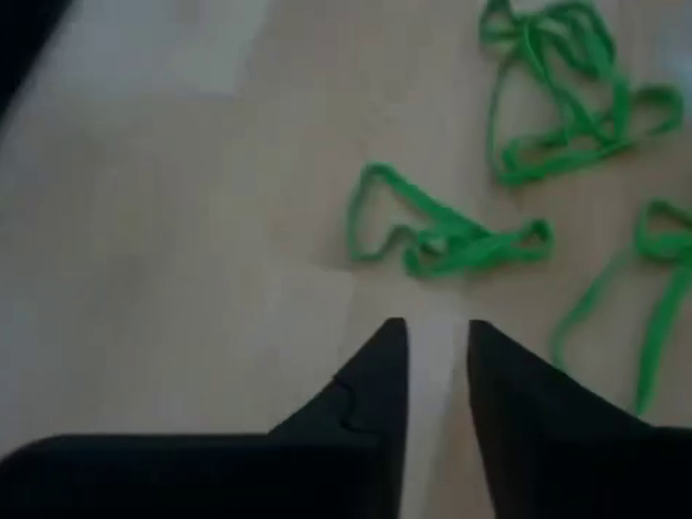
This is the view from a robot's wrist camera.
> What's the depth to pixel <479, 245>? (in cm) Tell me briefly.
Seen from the camera, pixel <479, 245> lies at a depth of 17.7 centimeters.
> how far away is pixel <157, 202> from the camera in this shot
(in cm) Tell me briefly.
Pixel <157, 202> sits 21.7 centimeters from the camera.
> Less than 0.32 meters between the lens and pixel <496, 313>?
Yep
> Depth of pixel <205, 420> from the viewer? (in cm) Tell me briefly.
Seen from the camera, pixel <205, 420> lies at a depth of 17.7 centimeters.
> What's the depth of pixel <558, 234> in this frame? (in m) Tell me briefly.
From the lens, pixel <558, 234> is about 0.175 meters away.
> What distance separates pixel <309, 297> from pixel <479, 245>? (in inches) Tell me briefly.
The 3D distance between pixel <309, 297> and pixel <479, 245> comes to 2.7 inches.
